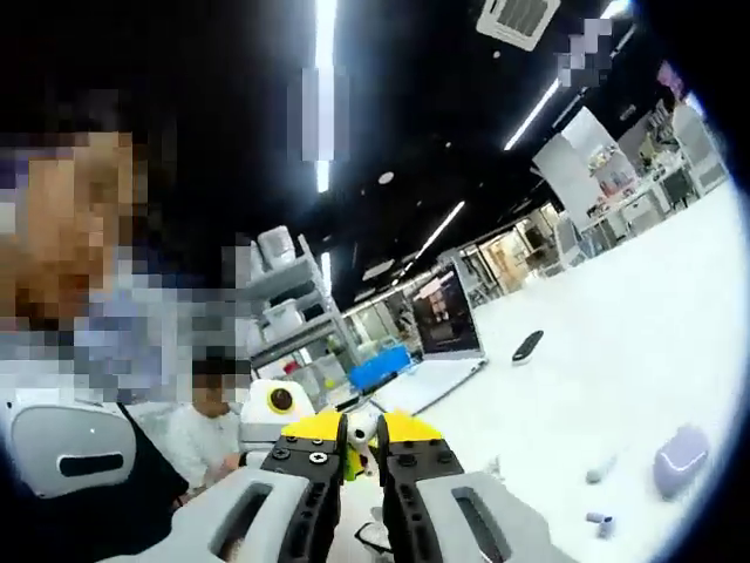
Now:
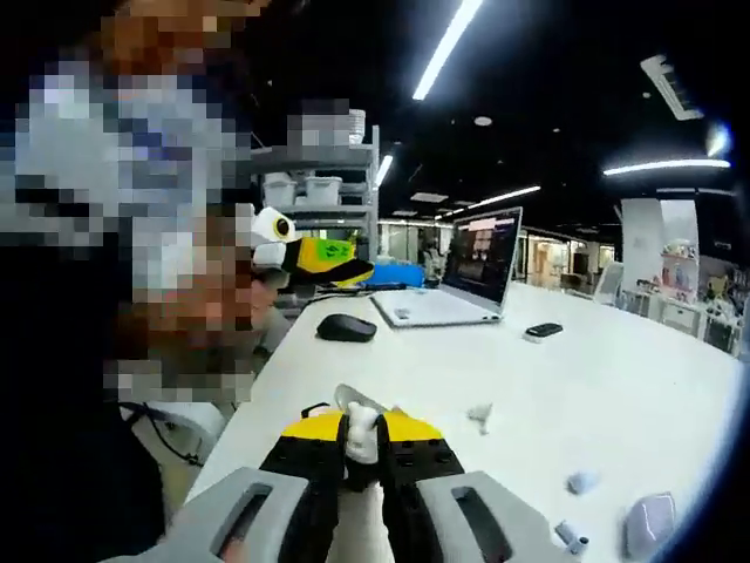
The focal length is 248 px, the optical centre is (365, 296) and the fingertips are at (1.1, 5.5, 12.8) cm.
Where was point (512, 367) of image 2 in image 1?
[511, 403]
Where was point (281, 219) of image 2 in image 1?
[277, 390]
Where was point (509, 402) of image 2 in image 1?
[517, 439]
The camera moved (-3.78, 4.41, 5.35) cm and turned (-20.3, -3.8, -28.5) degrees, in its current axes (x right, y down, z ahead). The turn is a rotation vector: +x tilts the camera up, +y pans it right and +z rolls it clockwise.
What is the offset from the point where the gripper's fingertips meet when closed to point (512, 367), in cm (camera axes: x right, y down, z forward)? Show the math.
In image 1: (511, 403)
Lens distortion: too large to triangulate
Depth ≈ 28.4 cm
Right of the camera ≈ 20.0 cm
Down from the camera ≈ 9.6 cm
From the fingertips = (right, down, depth) − fingertips = (20.0, 9.6, 28.4) − (1.1, 5.5, 12.8) = (18.9, 4.1, 15.6) cm
Is that point where the fingertips would close? no
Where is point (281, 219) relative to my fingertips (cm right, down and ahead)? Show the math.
In image 1: (277, 390)
Lens distortion: too large to triangulate
Depth ≈ 28.8 cm
Right of the camera ≈ -10.6 cm
Down from the camera ≈ -9.7 cm
From the fingertips = (right, down, depth) − fingertips = (-10.6, -9.7, 28.8) − (1.1, 5.5, 12.8) = (-11.7, -15.2, 16.0) cm
Is that point where the fingertips would close? no
